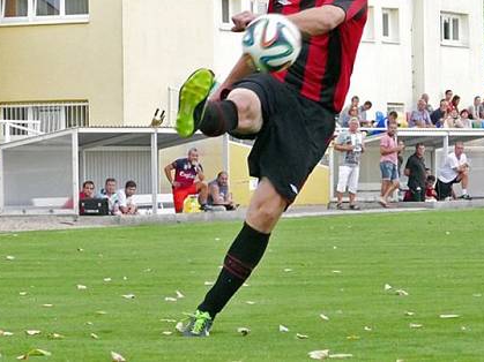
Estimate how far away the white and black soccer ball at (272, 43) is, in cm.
887.5
